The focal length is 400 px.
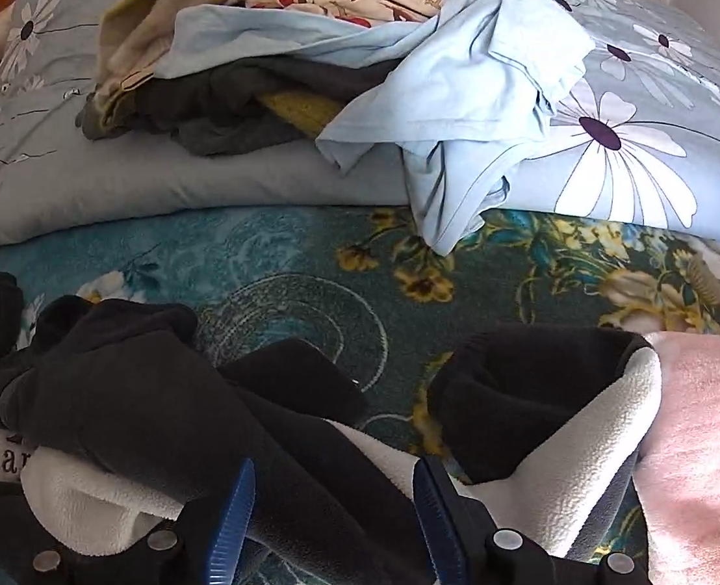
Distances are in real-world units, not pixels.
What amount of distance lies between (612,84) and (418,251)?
1.074 ft

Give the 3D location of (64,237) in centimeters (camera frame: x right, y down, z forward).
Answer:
(-33.8, -8.0, 36.8)

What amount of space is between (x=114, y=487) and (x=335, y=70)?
0.304 meters

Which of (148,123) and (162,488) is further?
(148,123)

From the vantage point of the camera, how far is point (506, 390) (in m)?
0.205

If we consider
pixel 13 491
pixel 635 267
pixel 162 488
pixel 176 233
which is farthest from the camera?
pixel 176 233

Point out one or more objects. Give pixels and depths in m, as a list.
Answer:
- quilt [28, 189]: 0.364 m
- jacket [125, 410]: 0.153 m

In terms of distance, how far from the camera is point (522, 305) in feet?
0.873

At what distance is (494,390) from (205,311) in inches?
8.38

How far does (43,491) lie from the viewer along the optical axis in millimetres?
142

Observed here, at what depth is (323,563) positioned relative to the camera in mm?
113

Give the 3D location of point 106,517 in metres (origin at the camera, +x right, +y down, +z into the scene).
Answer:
(-0.124, 0.105, 0.142)

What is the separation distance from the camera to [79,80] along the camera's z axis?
0.532 m

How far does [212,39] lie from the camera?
26.5 centimetres

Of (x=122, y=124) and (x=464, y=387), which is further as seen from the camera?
(x=122, y=124)

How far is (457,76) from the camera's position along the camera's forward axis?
0.766 ft

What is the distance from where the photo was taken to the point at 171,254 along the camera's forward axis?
0.324m

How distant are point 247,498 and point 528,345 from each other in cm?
17.6
